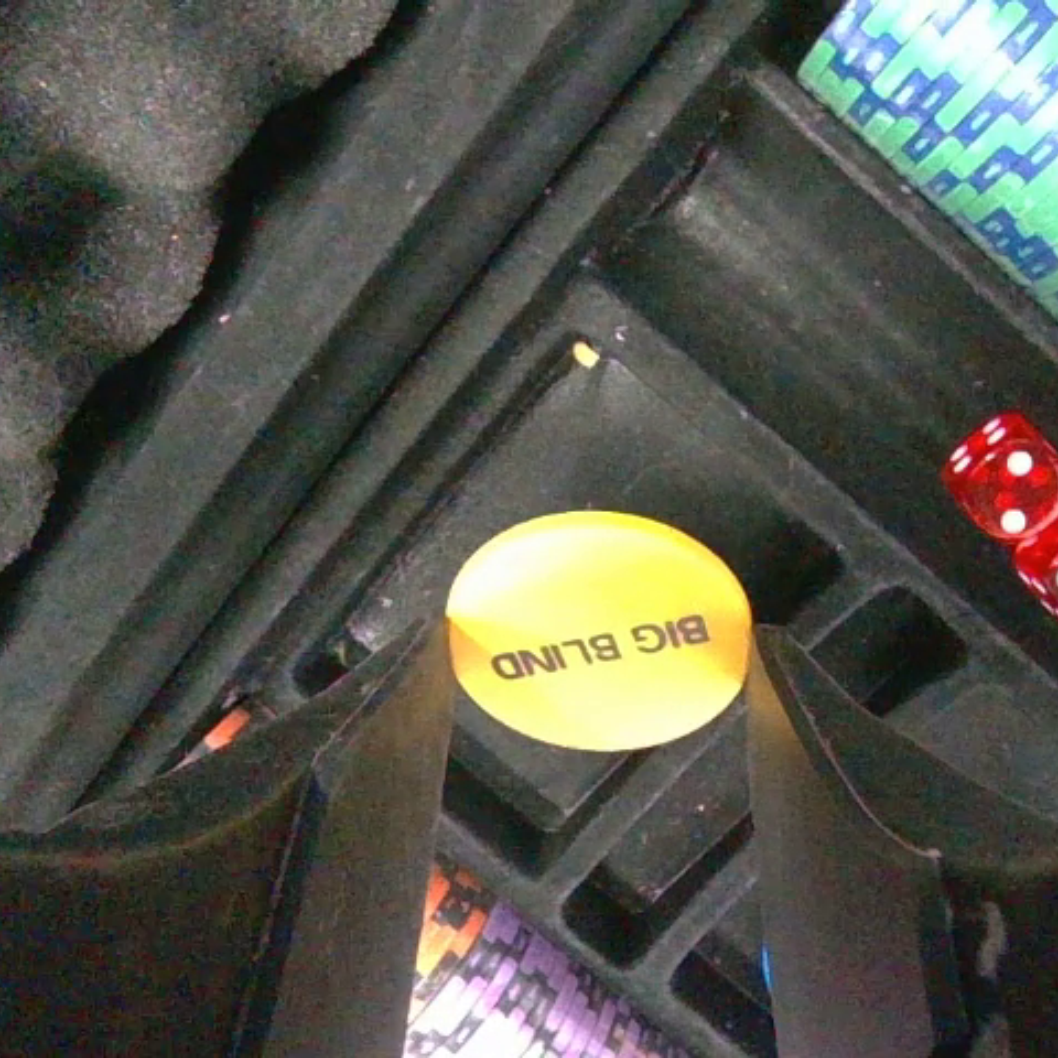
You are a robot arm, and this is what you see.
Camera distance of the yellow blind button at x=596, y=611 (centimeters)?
The depth is 13.6 cm.
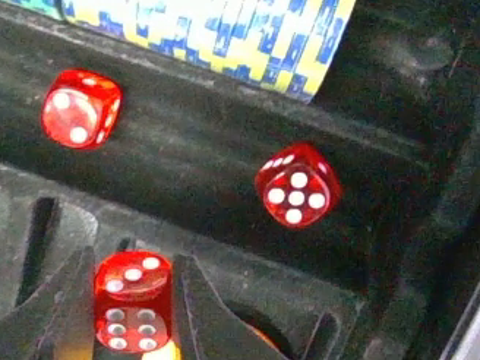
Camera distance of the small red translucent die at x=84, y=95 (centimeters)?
The depth is 17.6 cm.
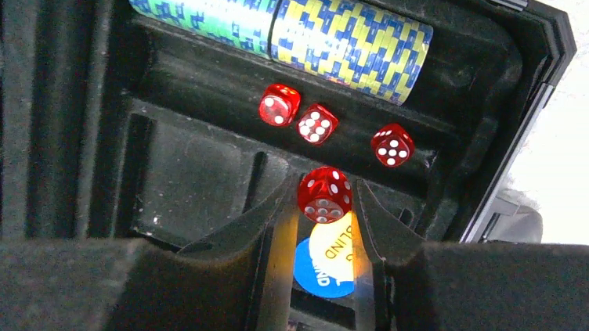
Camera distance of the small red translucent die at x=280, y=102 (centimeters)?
The depth is 17.8 cm.
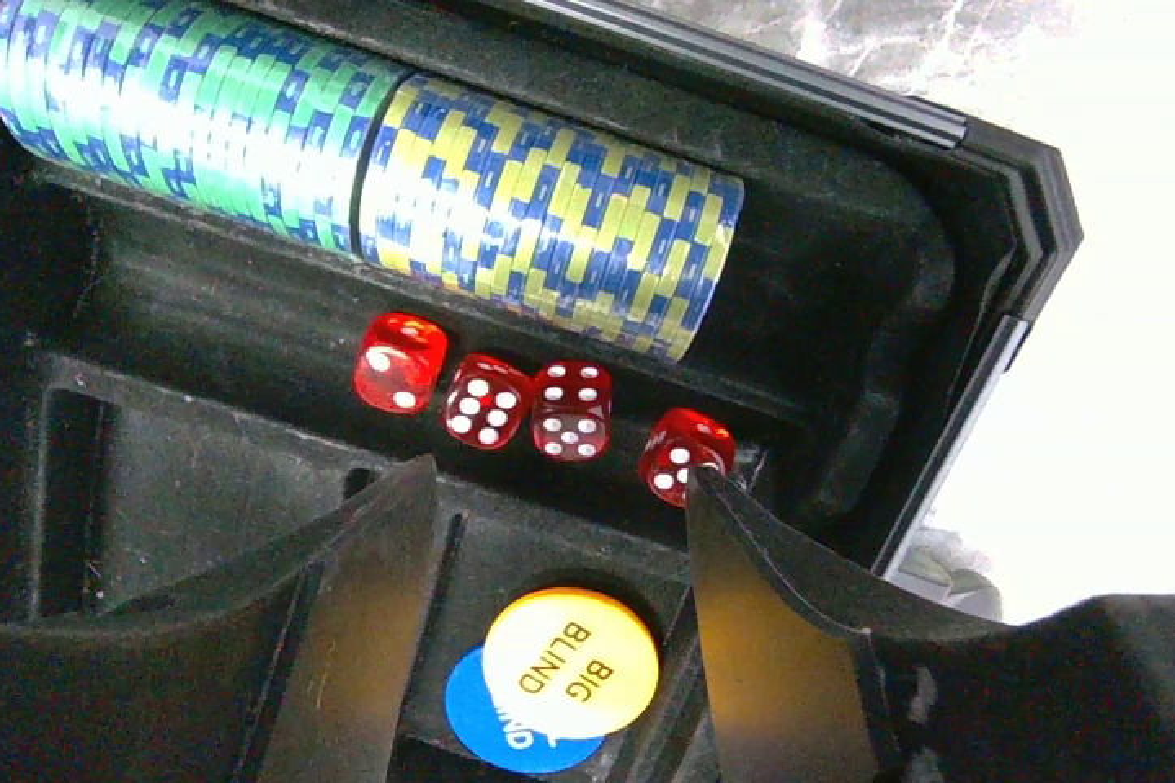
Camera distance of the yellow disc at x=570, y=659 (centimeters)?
The depth is 19.4 cm.
